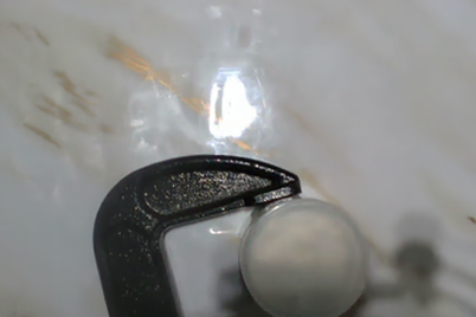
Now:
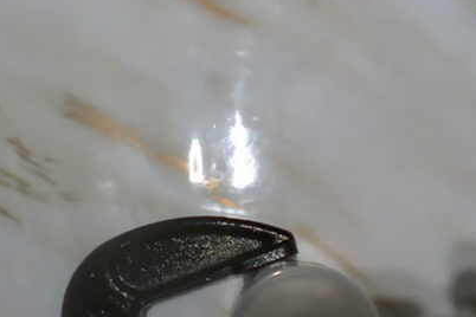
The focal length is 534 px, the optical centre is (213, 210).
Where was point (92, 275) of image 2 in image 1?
[123, 197]
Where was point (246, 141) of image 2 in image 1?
[263, 91]
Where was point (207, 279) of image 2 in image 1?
[222, 209]
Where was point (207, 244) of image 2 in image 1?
[224, 179]
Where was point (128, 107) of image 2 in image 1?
[163, 52]
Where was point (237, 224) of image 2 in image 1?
[251, 164]
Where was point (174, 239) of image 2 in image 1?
[195, 173]
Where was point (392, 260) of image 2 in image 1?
[379, 207]
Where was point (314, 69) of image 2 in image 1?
[330, 33]
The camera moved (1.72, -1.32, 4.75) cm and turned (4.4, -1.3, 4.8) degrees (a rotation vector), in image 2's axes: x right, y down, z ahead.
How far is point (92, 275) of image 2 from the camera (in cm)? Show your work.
In image 1: (123, 197)
Lens distortion: small
Without the rotation = (123, 197) rotated by (-4.4, 1.3, -4.8) degrees = (136, 245)
Shift in x = 136 − 92 = 44 px
Pixels from centre = 136 − 213 = -77 px
Depth = (focal length × move right − pixels from centre × move ahead) ÷ shift = (534 × 1.72 − (-77) × 4.75) ÷ 44 = (918.48 − (-365.75)) ÷ 44 = 1284.23 ÷ 44 = 29.2 cm
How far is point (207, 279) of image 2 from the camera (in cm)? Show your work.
In image 1: (222, 209)
Lens distortion: small
Without the rotation = (222, 209) rotated by (-4.4, 1.3, -4.8) degrees = (236, 249)
Shift in y = 249 − 279 = -30 px
Pixels from centre = 249 − 210 = 39 px
Depth = (focal length × move down − pixels from centre × move ahead) ÷ shift = (534 × (-1.32) − 39 × 4.75) ÷ (-30) = (-704.88 − 185.25) ÷ (-30) = -890.13 ÷ (-30) = 29.7 cm
